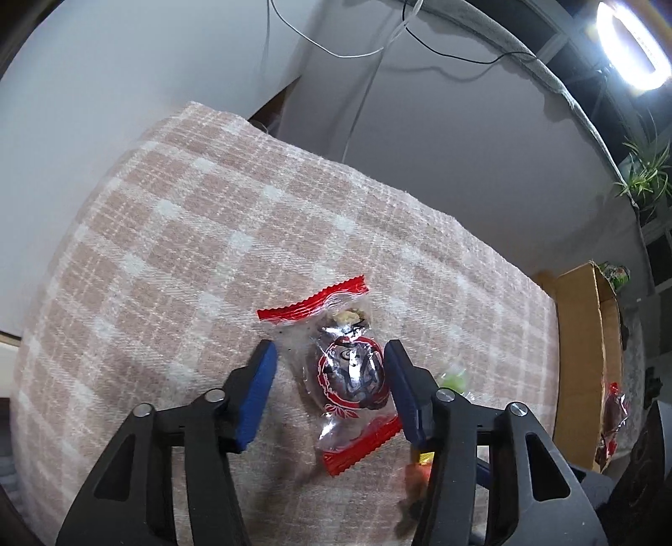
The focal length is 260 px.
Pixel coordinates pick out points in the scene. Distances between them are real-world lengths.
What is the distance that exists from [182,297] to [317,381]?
0.08 meters

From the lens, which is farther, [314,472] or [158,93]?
[158,93]

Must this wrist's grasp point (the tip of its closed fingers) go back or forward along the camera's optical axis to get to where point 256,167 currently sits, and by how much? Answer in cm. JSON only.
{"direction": "forward", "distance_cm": 2.1}

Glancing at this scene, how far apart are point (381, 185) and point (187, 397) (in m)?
0.18

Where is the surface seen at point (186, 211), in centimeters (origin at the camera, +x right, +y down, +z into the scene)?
(-8.2, -3.8, 12.7)

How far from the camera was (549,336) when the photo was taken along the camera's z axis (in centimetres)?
20.3

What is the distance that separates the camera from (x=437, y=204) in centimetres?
65.2

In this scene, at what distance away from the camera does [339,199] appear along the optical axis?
0.16 metres

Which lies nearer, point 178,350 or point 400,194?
point 178,350

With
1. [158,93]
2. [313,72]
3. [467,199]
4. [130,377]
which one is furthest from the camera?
[467,199]

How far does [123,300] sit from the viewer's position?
0.330 ft

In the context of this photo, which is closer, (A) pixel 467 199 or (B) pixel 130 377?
(B) pixel 130 377

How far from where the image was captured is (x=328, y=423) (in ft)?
0.37

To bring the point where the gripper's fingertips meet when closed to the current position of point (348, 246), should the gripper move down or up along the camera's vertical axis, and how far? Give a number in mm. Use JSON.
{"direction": "up", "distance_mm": 54}

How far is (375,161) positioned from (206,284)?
593 millimetres

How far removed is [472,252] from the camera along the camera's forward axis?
0.629ft

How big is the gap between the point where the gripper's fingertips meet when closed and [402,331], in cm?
4.5

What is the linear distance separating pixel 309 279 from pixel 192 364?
0.07m

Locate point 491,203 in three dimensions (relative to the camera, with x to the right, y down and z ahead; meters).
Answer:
(0.431, -0.204, 0.575)

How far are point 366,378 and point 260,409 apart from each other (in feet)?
0.15

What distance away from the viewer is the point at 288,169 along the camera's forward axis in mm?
158

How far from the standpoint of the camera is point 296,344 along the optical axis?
0.382ft

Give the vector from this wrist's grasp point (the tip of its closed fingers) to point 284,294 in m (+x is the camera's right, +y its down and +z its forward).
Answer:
(-0.024, -0.027, 0.001)

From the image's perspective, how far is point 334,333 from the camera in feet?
0.36

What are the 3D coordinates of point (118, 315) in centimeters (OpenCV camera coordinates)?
(-10.8, 1.8, 9.7)

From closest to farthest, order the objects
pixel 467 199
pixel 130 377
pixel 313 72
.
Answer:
pixel 130 377
pixel 313 72
pixel 467 199

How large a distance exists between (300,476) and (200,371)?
0.233 ft
